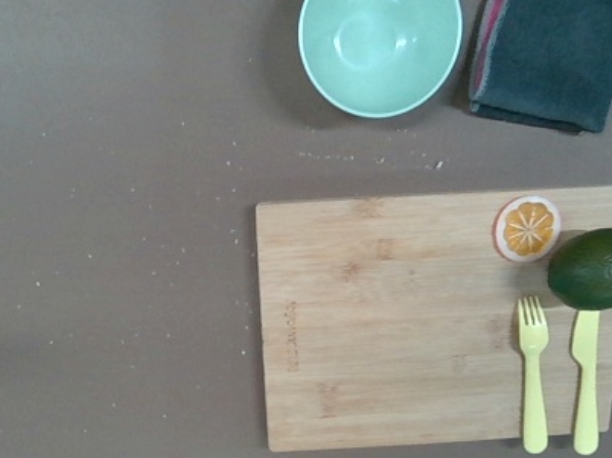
**Question:** Range to the point at (181, 192)?
(a) 50.6 cm (b) 84.5 cm
**Answer:** a

**Question:** Range to the green bowl at (379, 28)?
(a) 93.0 cm (b) 48.6 cm
**Answer:** b

**Question:** Range to the fork at (532, 391)?
(a) 55.1 cm (b) 33.5 cm (c) 20.4 cm
**Answer:** a

**Question:** Range to the board at (446, 315)?
(a) 53.4 cm (b) 11.2 cm (c) 24.5 cm
**Answer:** a

